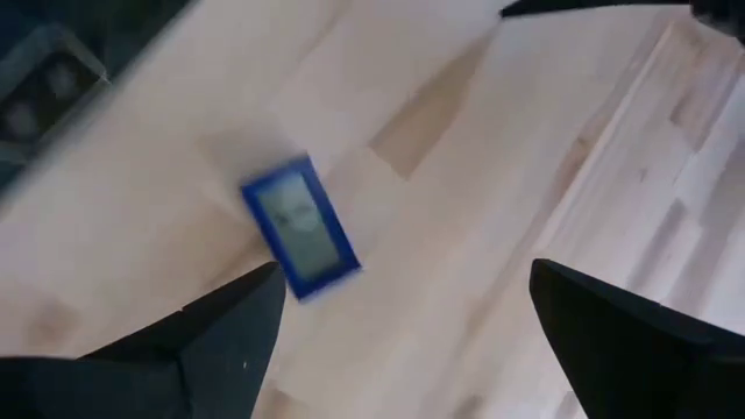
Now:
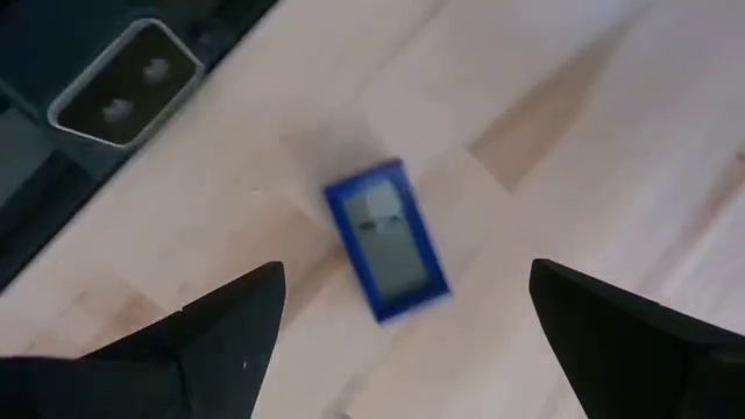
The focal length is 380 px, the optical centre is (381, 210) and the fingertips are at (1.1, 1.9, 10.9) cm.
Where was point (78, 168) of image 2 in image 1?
out of view
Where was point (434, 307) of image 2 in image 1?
[348, 283]
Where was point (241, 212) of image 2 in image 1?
[162, 212]
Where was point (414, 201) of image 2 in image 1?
[325, 193]
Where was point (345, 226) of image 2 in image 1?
[263, 219]
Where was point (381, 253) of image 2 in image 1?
[298, 241]
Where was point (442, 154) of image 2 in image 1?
[345, 150]
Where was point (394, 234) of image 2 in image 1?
[308, 224]
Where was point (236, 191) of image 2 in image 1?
[155, 193]
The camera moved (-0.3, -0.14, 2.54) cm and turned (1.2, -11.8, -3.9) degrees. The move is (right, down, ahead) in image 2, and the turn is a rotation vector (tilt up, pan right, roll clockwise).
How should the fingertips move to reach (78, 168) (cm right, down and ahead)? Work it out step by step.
Match in image 1: out of view, so can't triangulate
Depth ≈ 14.4 cm
Right of the camera ≈ -11.7 cm
Down from the camera ≈ -1.6 cm
From the fingertips = (right, down, depth) - fingertips = (-11.7, -1.6, 14.4) - (1.1, 1.9, 10.9) = (-12.8, -3.5, 3.5) cm
Would closing now pinch that exact spot? no
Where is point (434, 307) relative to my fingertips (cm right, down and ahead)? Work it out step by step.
Match in image 1: (348, 283)
Lens distortion: small, but the parallax is too slight for a reliable depth
Depth ≈ 17.3 cm
Right of the camera = (x - centre x) × depth / focal length = (434 - 381) × 17.3 / 380 = 2.4 cm
Down from the camera = (y - centre y) × depth / focal length = (307 - 210) × 17.3 / 380 = 4.4 cm
From the fingertips = (right, down, depth) - fingertips = (2.4, 4.4, 17.3) - (1.1, 1.9, 10.9) = (1.3, 2.5, 6.4) cm
Would closing now pinch that exact spot? no
